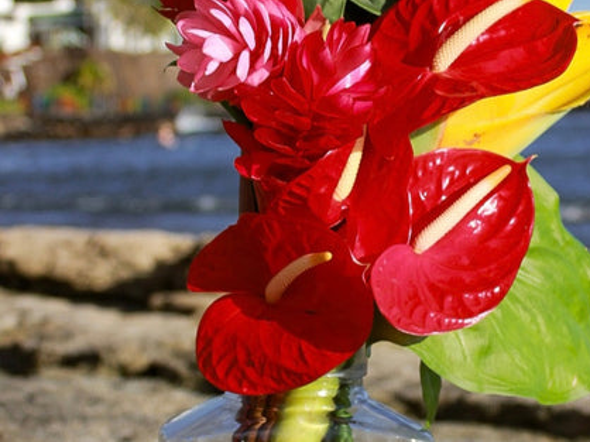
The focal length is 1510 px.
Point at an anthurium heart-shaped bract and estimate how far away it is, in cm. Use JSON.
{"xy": [476, 60], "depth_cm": 92.8}
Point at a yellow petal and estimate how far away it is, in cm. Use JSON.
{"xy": [578, 81], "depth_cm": 99.3}
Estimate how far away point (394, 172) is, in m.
0.924
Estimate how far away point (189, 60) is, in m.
0.903
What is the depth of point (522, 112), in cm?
99.0
